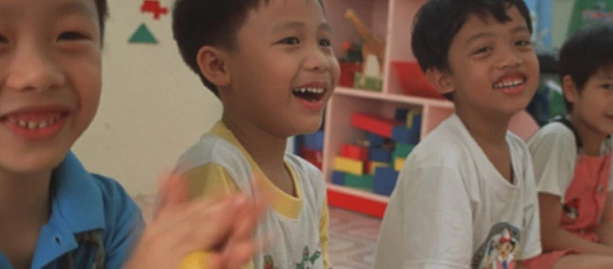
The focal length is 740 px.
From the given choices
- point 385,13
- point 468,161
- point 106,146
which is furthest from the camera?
point 385,13

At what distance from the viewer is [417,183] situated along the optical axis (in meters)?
1.20

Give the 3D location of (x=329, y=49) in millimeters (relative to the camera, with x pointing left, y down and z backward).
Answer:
(-32, -116, -1002)

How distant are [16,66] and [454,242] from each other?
76 centimetres

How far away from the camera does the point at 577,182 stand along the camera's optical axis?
1.59 meters

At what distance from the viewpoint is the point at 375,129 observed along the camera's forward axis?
2.67m

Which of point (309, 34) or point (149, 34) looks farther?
point (149, 34)

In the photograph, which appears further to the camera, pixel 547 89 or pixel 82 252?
pixel 547 89

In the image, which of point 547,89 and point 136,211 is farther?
point 547,89

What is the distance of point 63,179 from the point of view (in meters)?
0.71

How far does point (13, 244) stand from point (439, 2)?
910 mm

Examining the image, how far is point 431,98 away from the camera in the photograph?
249 centimetres

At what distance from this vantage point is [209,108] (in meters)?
2.67

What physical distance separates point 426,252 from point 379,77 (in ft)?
5.00

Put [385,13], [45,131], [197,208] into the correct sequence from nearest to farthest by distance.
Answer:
[197,208], [45,131], [385,13]

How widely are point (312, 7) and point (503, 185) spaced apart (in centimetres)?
50

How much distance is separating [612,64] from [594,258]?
420 mm

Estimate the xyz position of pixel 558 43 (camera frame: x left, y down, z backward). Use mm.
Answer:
(-1710, -615, -4991)

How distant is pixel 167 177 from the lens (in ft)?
1.79

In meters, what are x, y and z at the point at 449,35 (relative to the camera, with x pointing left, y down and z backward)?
(-0.25, -0.18, -1.30)

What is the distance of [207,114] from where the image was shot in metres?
2.67

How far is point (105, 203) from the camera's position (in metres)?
0.75

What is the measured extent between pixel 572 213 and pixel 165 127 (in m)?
1.42
